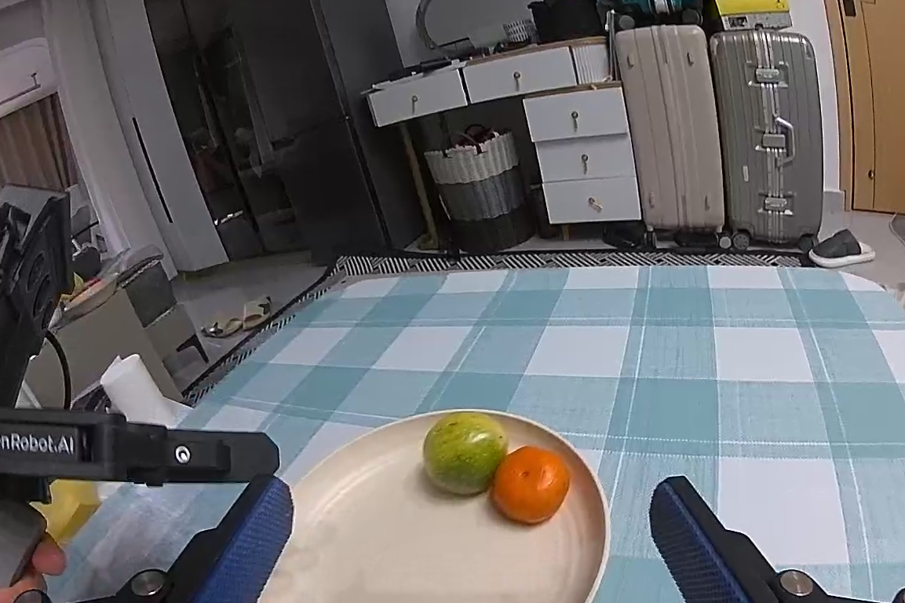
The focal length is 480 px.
Regarding the picture, is the plate at pixel 407,596 down or up from the teal-and-white checked cloth at pixel 795,394? down
So the gripper opens to 2 in. Is the small orange at pixel 529,483 narrow enough for it? yes
In comparison with the teal-and-white checked cloth at pixel 795,394, is the plate at pixel 407,596 positioned left or right in the photo? left
Relative to the teal-and-white checked cloth at pixel 795,394, where is the small orange at pixel 529,483 along the camera's left/right, up/down and forward/back axes? Answer in inches. No need to be exact. Positive means right and down and forward. [-8, 2, -1]
